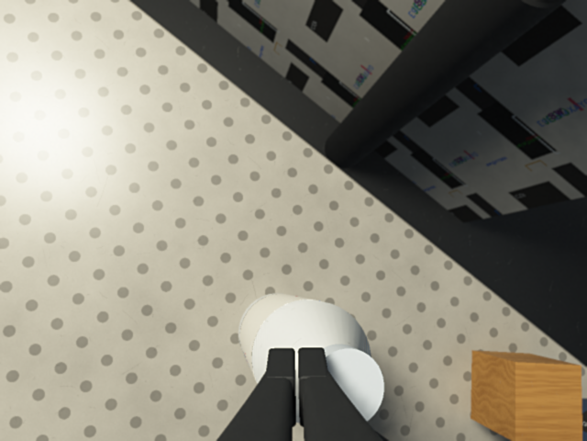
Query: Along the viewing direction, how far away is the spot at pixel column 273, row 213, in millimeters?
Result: 367mm
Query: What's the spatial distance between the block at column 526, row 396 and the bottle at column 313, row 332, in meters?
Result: 0.217m
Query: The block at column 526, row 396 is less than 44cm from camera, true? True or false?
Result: True
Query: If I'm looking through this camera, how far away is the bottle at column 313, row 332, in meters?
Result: 0.208m
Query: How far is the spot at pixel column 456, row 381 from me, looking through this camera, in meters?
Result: 0.378m
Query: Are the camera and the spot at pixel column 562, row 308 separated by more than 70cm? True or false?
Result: True
